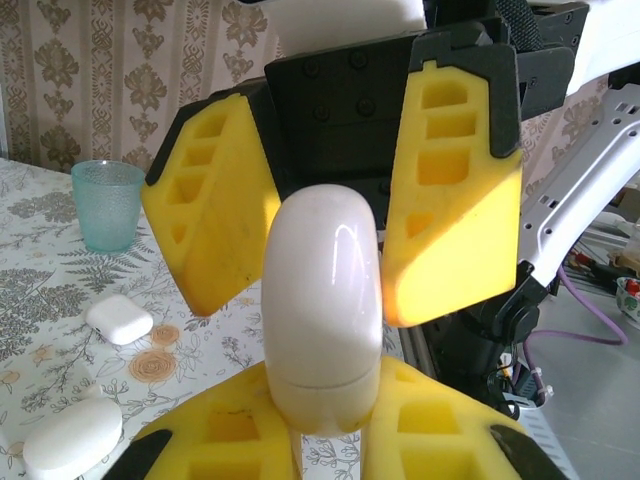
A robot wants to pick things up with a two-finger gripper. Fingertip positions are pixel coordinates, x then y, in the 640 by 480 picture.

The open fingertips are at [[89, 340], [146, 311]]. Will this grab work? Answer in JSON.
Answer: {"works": true}

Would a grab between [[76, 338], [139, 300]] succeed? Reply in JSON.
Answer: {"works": true}

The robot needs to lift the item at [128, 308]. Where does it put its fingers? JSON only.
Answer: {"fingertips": [[79, 340], [154, 310]]}

